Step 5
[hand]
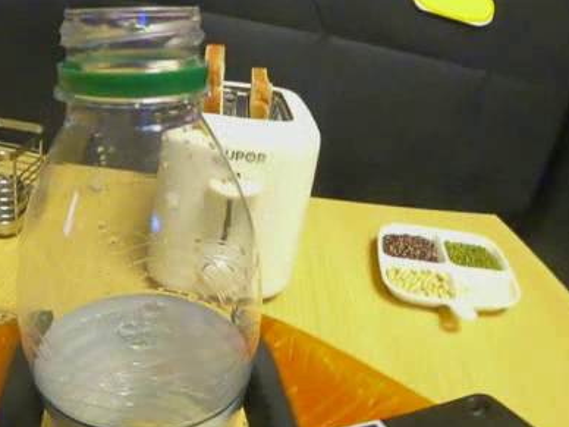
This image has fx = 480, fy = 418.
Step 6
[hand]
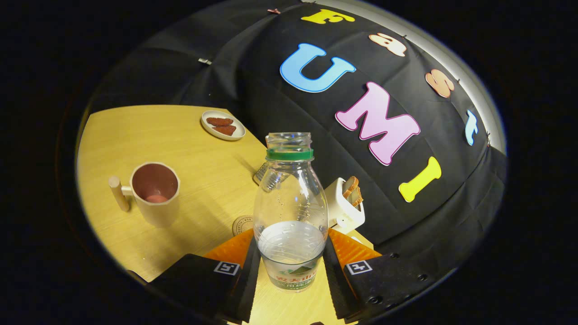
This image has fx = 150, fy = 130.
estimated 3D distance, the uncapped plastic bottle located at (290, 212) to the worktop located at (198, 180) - 0.342 meters
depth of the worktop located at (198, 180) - 0.329 meters
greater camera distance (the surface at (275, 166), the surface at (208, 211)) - the surface at (208, 211)
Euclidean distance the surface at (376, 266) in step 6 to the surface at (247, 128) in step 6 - 0.770 meters
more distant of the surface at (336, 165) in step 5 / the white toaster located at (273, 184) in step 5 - the surface at (336, 165) in step 5
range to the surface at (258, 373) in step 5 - 0.122 meters
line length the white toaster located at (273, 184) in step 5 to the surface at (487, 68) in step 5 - 0.538 meters
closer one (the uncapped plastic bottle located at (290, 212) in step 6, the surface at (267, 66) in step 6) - the uncapped plastic bottle located at (290, 212) in step 6
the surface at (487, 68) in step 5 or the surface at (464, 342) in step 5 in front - the surface at (464, 342) in step 5
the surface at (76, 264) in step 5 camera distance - 0.094 meters
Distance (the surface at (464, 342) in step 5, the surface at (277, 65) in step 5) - 0.471 meters
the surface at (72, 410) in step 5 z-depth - 0.102 meters
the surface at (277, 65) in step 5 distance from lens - 0.636 meters
